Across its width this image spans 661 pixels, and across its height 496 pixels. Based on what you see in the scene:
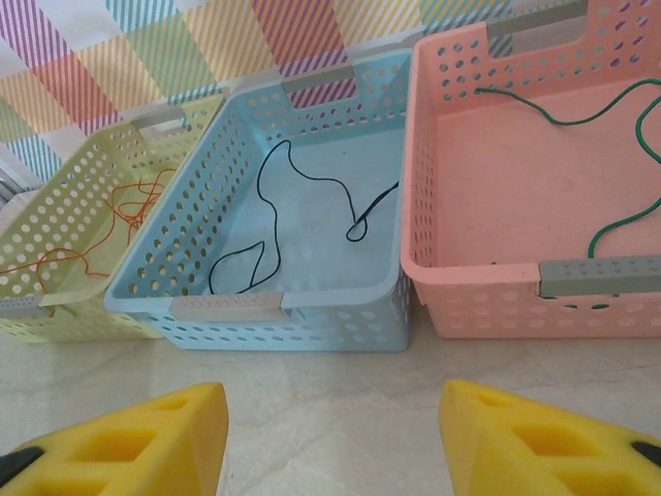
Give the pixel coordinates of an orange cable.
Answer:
(125, 207)

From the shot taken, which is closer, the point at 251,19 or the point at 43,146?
the point at 251,19

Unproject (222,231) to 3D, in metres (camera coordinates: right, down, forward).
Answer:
(-0.104, -0.018, 0.410)

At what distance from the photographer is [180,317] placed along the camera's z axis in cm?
25.7

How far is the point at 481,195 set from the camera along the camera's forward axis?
1.115ft

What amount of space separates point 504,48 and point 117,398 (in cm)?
46.0

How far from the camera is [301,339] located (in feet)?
0.922

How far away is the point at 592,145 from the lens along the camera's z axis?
33.6 centimetres

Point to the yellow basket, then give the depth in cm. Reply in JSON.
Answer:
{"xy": [62, 228], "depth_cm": 47.9}

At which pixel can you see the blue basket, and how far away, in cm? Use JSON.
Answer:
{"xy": [311, 326], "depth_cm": 26.2}

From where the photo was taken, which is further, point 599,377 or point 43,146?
point 43,146

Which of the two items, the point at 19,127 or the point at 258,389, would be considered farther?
the point at 19,127

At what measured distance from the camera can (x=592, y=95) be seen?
1.230 feet

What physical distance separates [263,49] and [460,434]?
1.634ft

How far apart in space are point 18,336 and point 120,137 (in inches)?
10.81

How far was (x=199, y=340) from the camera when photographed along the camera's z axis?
31.3 centimetres

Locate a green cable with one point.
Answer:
(619, 223)

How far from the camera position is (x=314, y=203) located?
1.343 ft

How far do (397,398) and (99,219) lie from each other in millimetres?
453

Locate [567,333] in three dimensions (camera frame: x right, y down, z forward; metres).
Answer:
(0.141, 0.049, 0.235)

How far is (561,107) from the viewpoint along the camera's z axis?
1.244 ft
